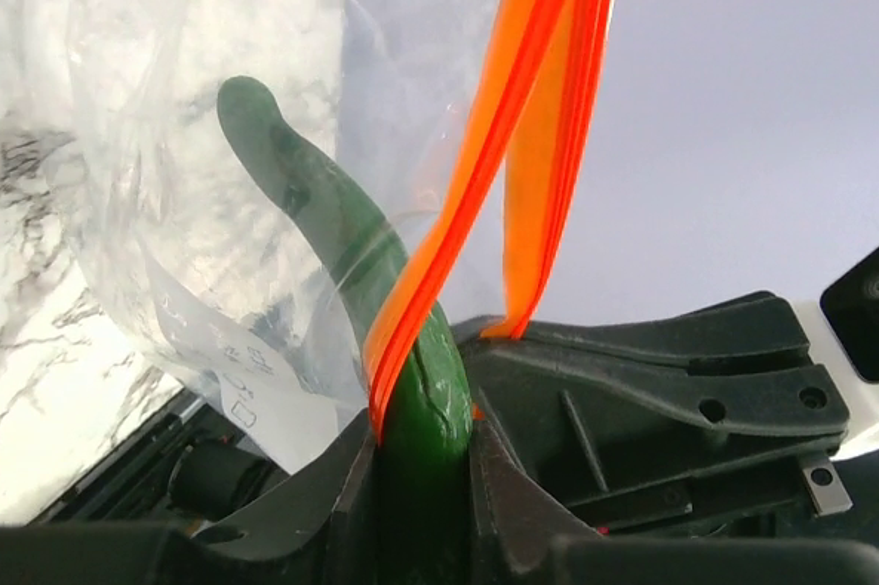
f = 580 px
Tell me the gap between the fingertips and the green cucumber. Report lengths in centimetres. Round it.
around 3 centimetres

